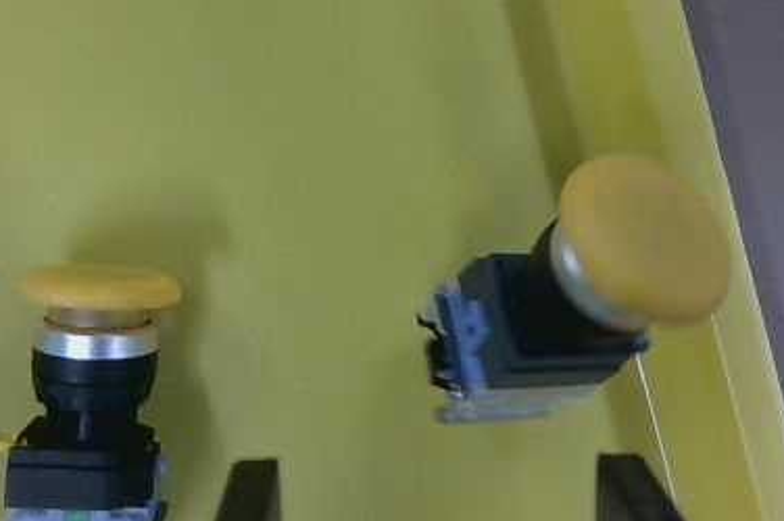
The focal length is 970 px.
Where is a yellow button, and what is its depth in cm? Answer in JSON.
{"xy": [645, 238], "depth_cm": 19.8}
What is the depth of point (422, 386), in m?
0.262
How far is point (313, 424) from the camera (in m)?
0.259
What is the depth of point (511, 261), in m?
0.219
